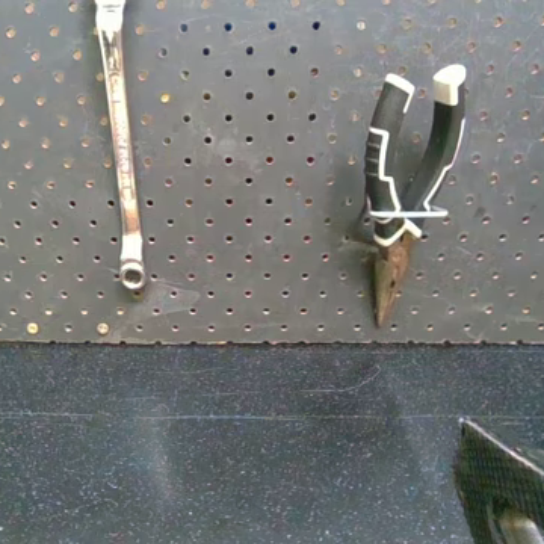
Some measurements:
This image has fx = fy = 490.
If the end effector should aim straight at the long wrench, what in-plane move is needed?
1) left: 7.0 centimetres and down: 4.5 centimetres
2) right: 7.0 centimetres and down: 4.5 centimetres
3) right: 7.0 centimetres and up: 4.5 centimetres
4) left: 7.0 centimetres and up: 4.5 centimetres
4)
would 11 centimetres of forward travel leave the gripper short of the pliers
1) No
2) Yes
2)
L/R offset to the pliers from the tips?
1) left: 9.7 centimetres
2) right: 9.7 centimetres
2)
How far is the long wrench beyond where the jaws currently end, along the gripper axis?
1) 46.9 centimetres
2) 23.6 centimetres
2)
